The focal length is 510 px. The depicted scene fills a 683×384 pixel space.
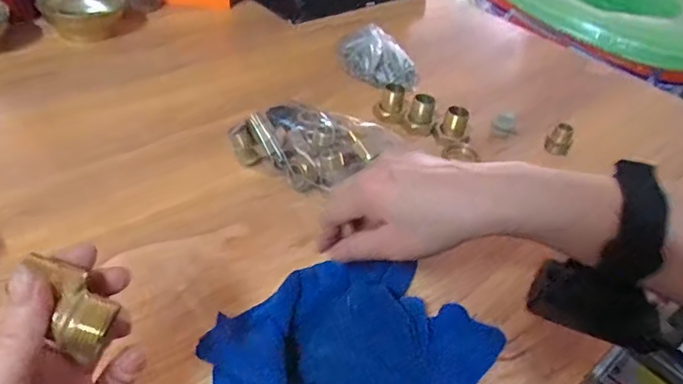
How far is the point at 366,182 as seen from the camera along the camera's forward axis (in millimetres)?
302

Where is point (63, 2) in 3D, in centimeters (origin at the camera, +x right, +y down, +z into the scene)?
(-35.1, -23.9, 64.0)

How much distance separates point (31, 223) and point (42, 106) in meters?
0.251

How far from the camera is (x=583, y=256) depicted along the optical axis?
28.1 cm

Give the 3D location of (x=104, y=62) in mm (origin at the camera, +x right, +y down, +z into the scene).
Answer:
(-308, -168, 659)

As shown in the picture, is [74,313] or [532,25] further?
[532,25]

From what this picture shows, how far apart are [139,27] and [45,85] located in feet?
0.502

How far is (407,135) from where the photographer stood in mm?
559

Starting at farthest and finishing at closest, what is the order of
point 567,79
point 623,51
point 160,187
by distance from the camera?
1. point 623,51
2. point 567,79
3. point 160,187

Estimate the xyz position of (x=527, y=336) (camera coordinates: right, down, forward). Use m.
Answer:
(0.132, 0.102, 0.361)

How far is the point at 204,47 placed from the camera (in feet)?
2.342

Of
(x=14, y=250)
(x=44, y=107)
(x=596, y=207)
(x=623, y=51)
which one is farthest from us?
(x=623, y=51)

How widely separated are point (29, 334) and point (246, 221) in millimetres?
238

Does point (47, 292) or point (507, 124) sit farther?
point (507, 124)

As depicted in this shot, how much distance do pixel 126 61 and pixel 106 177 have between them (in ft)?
0.891

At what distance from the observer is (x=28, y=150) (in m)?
0.524

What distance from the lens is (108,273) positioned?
230 millimetres

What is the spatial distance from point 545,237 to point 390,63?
0.384 meters

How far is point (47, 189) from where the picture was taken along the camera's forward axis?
1.450 feet

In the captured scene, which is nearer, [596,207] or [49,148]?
[596,207]

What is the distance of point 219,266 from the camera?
1.274 feet

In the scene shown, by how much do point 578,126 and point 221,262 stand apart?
1.872 feet

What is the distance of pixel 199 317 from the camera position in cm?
35.3
